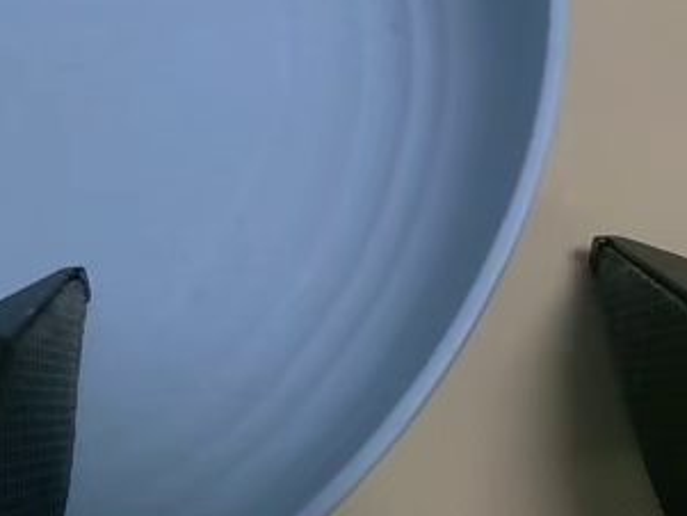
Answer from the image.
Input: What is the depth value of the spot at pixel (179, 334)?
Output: 13.6 cm
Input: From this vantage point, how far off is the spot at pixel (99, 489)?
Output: 12.7 cm
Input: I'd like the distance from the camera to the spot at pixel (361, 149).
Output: 14.3 cm
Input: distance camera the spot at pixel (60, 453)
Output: 11.2 cm
